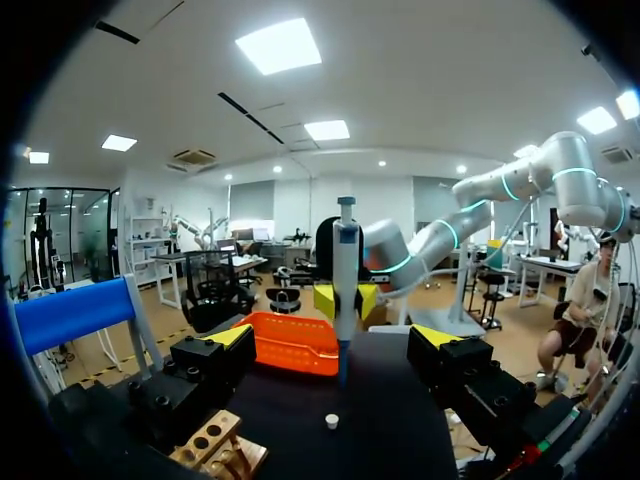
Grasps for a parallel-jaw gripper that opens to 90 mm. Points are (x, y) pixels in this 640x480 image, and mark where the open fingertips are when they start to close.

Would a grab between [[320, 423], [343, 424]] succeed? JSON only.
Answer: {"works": true}

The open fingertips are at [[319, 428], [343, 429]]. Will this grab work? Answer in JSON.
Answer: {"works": false, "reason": "blocked"}

